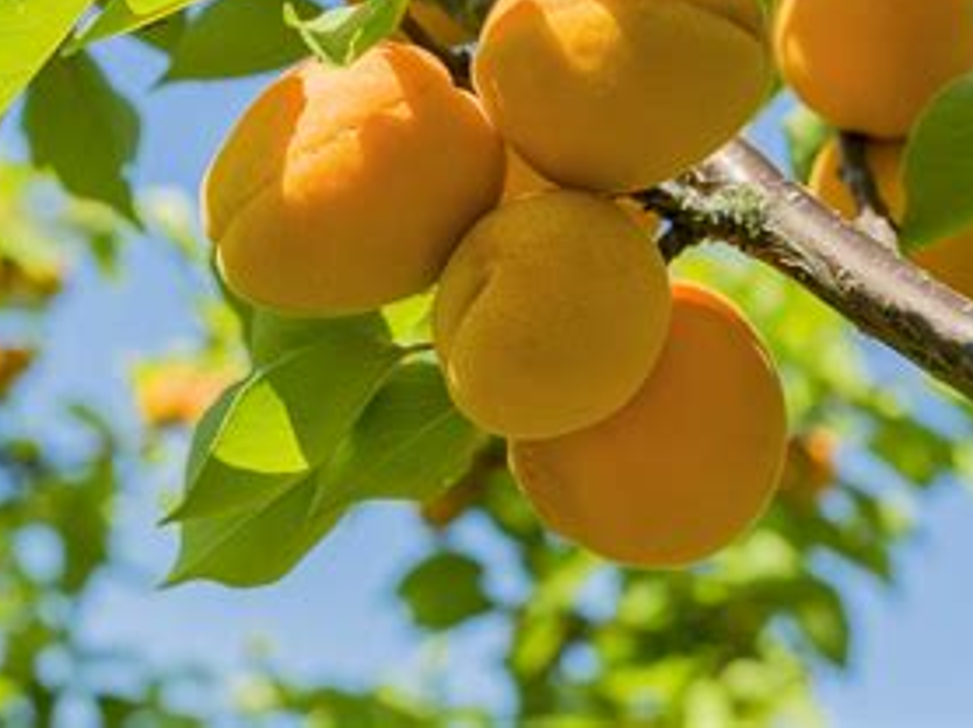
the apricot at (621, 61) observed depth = 494 mm
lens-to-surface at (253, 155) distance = 511 mm
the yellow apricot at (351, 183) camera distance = 500 mm
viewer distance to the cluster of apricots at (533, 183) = 538 mm
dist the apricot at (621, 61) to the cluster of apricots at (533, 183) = 51 mm
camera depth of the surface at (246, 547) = 568 mm
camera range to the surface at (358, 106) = 502 mm
